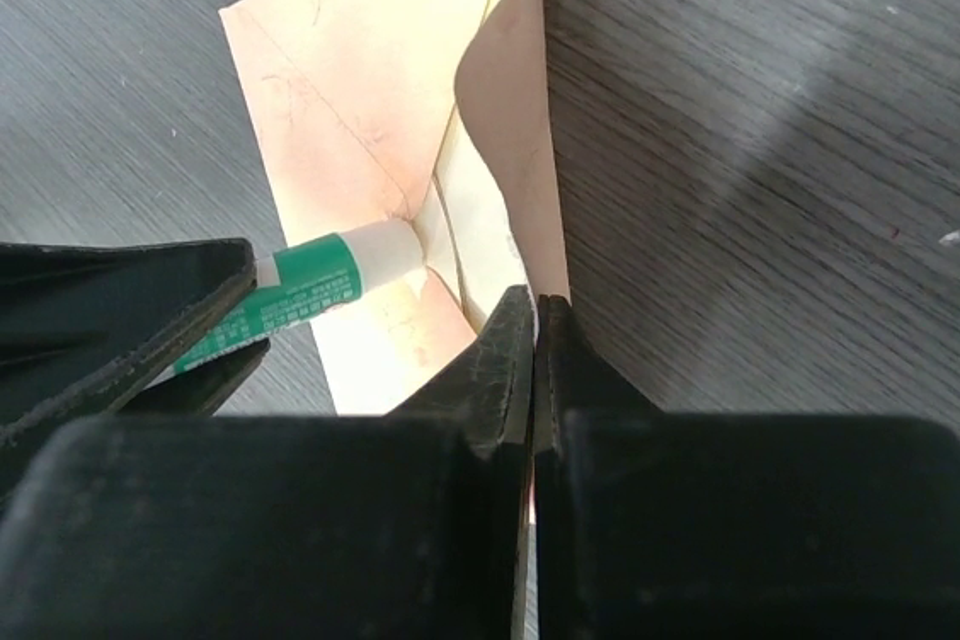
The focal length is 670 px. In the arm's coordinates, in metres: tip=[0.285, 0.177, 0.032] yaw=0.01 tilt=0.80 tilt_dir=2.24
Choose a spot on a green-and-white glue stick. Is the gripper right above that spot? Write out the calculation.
Green-and-white glue stick: at (327, 273)
Spot straight below the gripper: (576, 287)
Error right in the image ≈ -0.055 m
Error up in the image ≈ 0.002 m
Image right, in the arm's axes = (cos(yaw), sin(yaw)) = (cos(0.01), sin(0.01)) = (1.000, 0.010)
Image up, in the arm's axes = (-sin(yaw), cos(yaw)) = (-0.010, 1.000)
Move = error right × image right + error up × image up = -0.055 × (1.000, 0.010) + 0.002 × (-0.010, 1.000) = (-0.055, 0.001) m
New position = tip + move = (0.285, 0.177) + (-0.055, 0.001) = (0.230, 0.178) m
Length of the move = √((-0.055)² + 0.001²) = 0.055 m
Lined up (within 0.02 m)? 0.055 ≥ 0.02, so no
